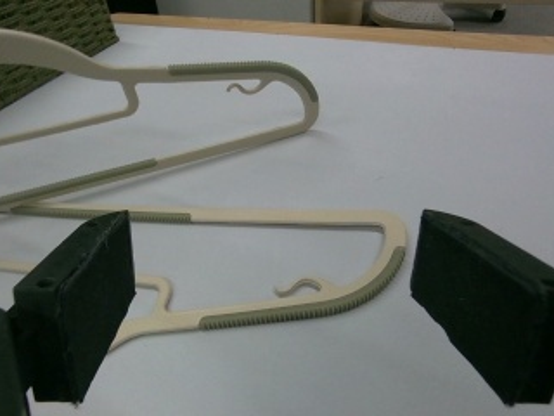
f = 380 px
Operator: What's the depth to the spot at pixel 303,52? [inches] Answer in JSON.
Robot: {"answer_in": 16.6}
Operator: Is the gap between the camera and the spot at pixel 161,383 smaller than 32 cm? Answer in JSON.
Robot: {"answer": true}
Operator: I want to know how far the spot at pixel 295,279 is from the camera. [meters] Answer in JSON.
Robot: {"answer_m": 0.212}
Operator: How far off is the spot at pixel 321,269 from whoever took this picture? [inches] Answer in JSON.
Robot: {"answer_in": 8.5}
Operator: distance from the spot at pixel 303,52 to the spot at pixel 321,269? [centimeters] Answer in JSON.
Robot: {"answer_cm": 29.3}
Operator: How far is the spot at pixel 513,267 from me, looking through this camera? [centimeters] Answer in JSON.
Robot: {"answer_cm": 7.4}
